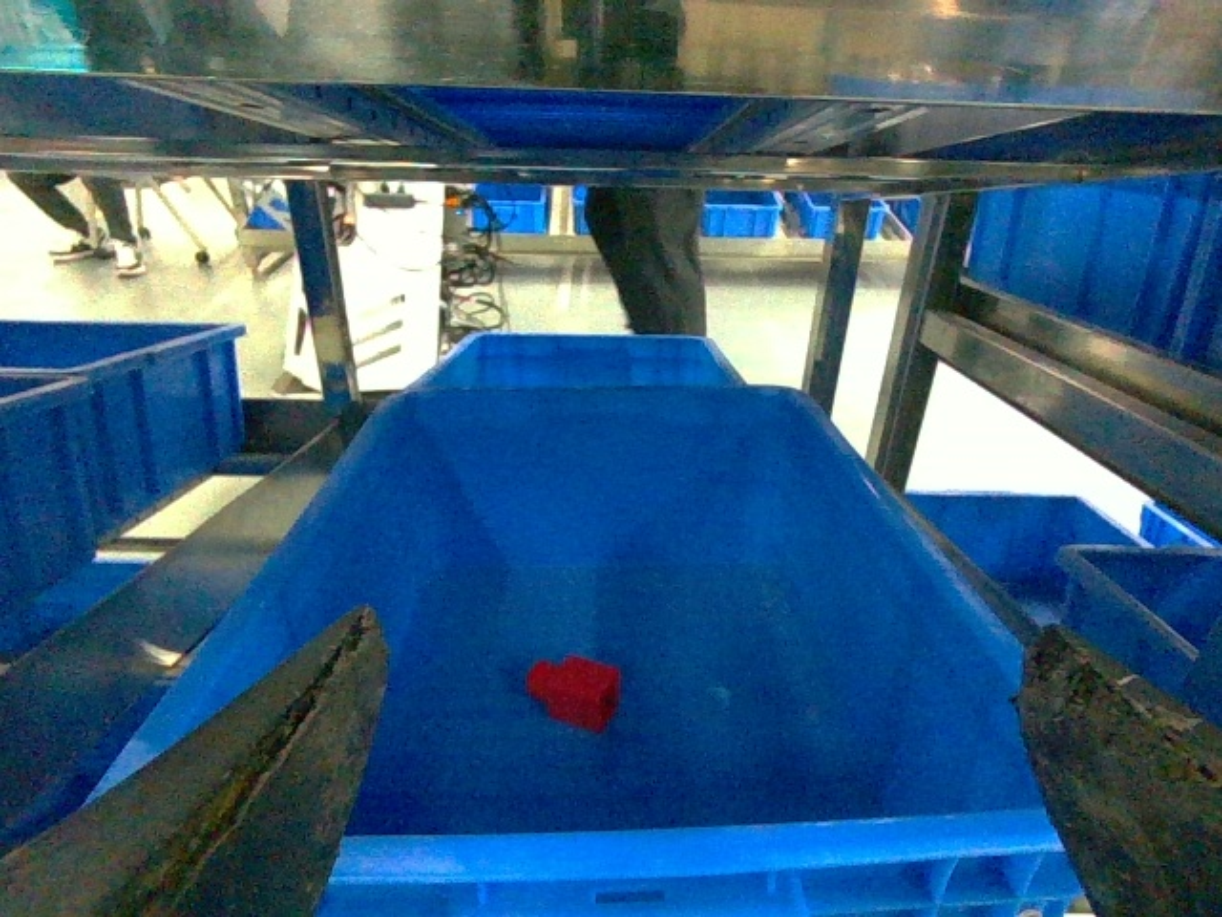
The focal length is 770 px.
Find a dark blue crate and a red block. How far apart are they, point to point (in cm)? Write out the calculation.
Dark blue crate: pixel (48, 533), depth ~ 65.5 cm
Red block: pixel (579, 688), depth ~ 49.2 cm
Gap across the image ~ 47.2 cm
Depth gap = 65.5 - 49.2 = 16.3 cm
Distance = sqrt(gap across the image**2 + depth gap**2) = sqrt(47.2**2 + 16.3**2) = 49.9 cm
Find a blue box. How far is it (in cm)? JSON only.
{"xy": [163, 428], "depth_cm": 87.8}
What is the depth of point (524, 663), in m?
0.555
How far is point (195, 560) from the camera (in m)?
0.661
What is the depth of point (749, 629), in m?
0.592
